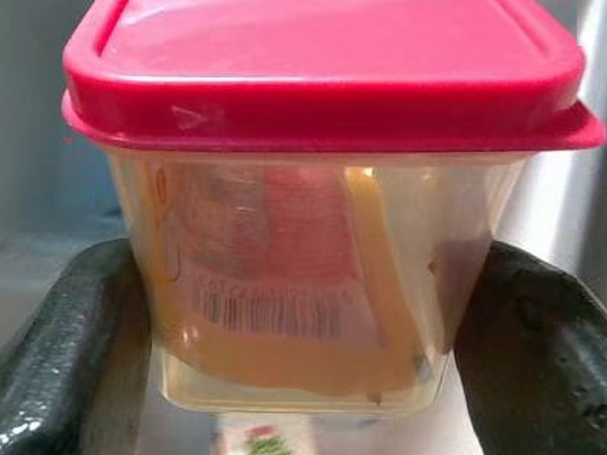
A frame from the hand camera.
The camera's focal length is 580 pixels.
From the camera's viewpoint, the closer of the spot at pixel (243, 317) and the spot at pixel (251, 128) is the spot at pixel (251, 128).
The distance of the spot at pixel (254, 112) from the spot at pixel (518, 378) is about 2 inches.
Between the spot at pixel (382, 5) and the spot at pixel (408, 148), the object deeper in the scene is the spot at pixel (382, 5).
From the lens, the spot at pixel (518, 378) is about 3 inches away.
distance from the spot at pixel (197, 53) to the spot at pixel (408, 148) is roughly 1 inch
